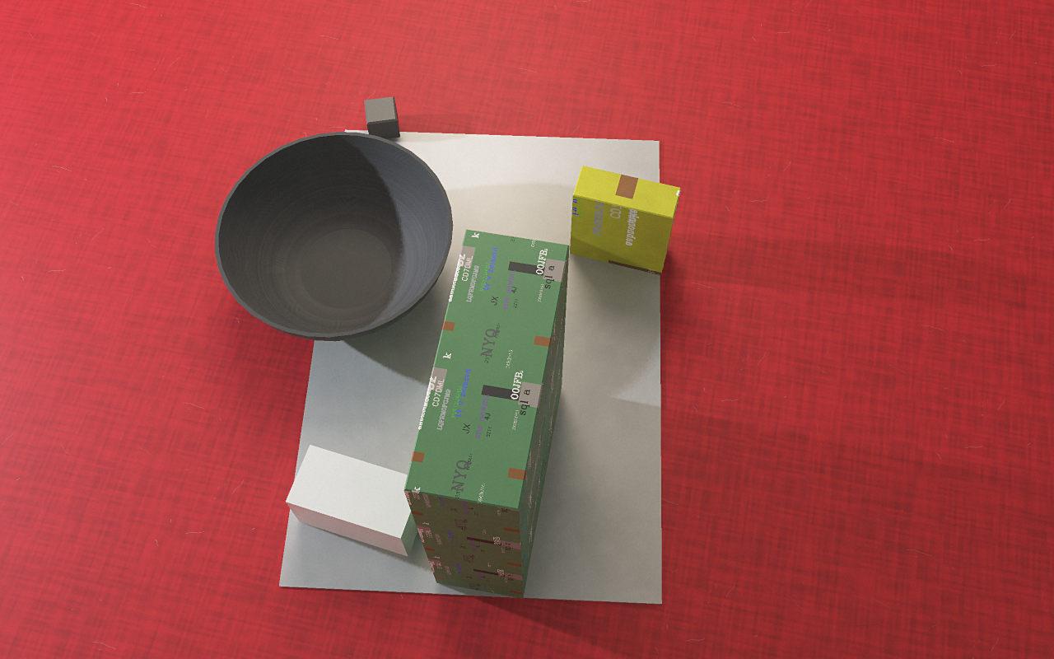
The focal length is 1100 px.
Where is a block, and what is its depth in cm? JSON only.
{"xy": [353, 500], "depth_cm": 74.3}
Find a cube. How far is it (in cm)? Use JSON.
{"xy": [382, 118], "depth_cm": 90.8}
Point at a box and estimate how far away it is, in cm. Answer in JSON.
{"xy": [491, 413], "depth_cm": 59.2}
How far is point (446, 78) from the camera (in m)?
0.959
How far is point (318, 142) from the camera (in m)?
0.859
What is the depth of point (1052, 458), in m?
0.805
